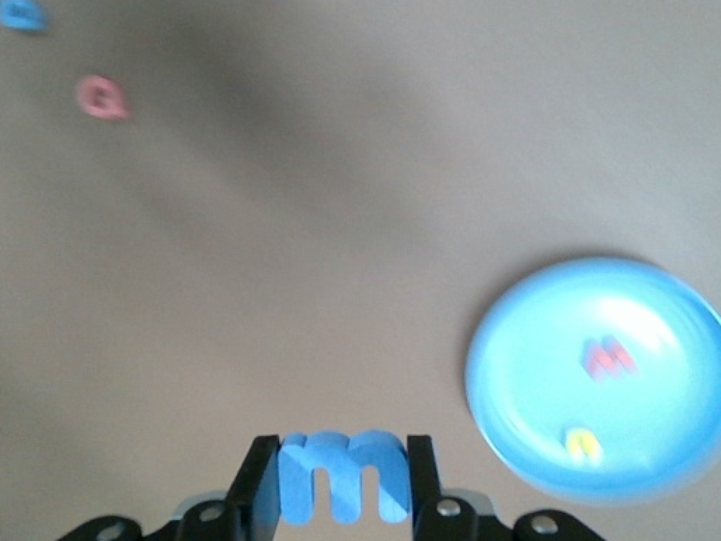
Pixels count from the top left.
| point x=411, y=9 range from camera | 389 mm |
| viewer distance to point x=400, y=161 | 419 mm |
| estimated depth of point x=277, y=338 | 481 mm |
| point x=495, y=446 range from camera | 440 mm |
| camera-to-point x=554, y=384 distance | 433 mm |
| point x=528, y=477 depth | 440 mm |
